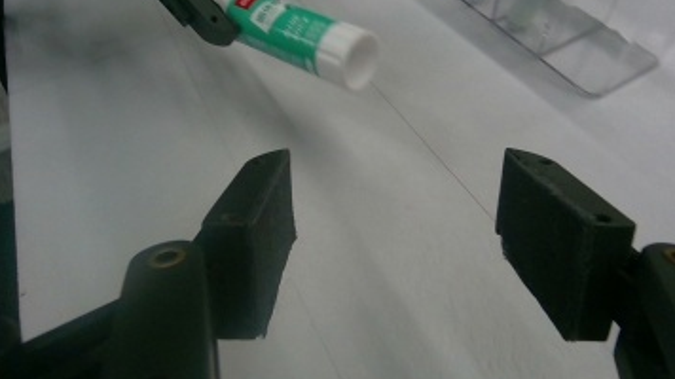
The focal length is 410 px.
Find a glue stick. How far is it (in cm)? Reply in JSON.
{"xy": [319, 44], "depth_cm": 16.6}
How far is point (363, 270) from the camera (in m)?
0.179
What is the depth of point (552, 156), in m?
0.208
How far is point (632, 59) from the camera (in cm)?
21.1
